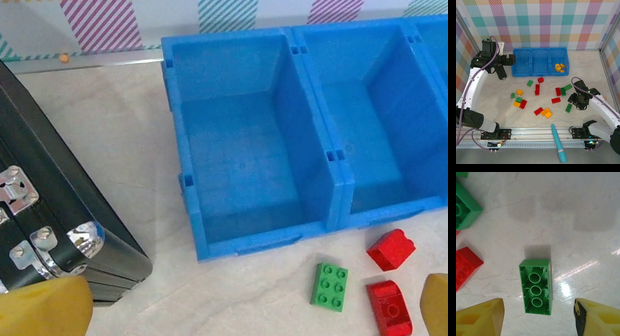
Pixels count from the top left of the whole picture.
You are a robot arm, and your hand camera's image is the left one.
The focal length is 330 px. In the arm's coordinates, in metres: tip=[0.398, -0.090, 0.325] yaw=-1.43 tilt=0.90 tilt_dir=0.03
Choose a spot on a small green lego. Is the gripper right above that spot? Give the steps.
Small green lego: at (329, 286)
Spot straight below the gripper: (217, 315)
Error right in the picture ≈ 0.124 m
Error up in the picture ≈ 0.029 m
Picture right, in the arm's axes = (cos(yaw), sin(yaw)) = (cos(-1.43), sin(-1.43)) = (0.140, -0.990)
Picture up, in the arm's axes = (-sin(yaw), cos(yaw)) = (0.990, 0.140)
Move = error right × picture right + error up × picture up = 0.124 × (0.140, -0.990) + 0.029 × (0.990, 0.140) = (0.046, -0.119) m
Goal = tip + move = (0.398, -0.090) + (0.046, -0.119) = (0.444, -0.209) m
Length of the move = √(0.046² + (-0.119)²) = 0.128 m
Lined up (within 0.02 m)? 0.128 ≥ 0.02, so no
